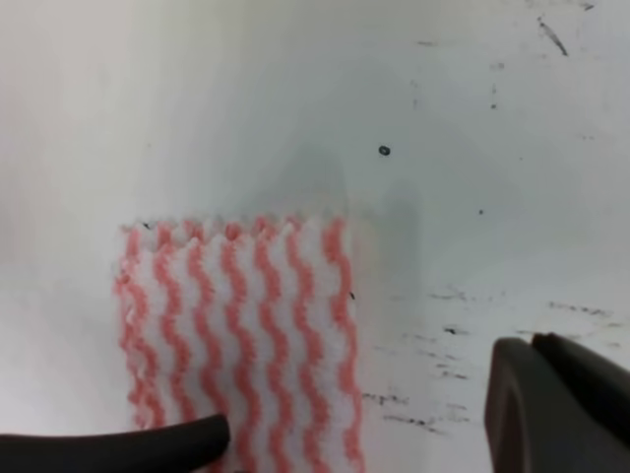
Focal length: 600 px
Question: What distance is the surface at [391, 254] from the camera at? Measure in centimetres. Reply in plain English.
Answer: Close to 19.9 cm.

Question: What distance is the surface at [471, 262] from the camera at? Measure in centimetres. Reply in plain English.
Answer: Close to 19.0 cm.

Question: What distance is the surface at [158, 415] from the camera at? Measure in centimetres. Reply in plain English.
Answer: Close to 23.1 cm.

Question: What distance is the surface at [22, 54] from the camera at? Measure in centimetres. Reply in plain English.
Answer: Close to 25.1 cm.

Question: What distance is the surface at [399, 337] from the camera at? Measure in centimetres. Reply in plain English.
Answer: Close to 20.0 cm.

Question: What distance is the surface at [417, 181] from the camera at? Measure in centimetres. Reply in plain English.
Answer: Close to 19.5 cm.

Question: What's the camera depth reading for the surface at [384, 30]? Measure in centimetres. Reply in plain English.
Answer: 19.6 cm.

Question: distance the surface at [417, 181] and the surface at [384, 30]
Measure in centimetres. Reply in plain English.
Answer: ~5.1 cm

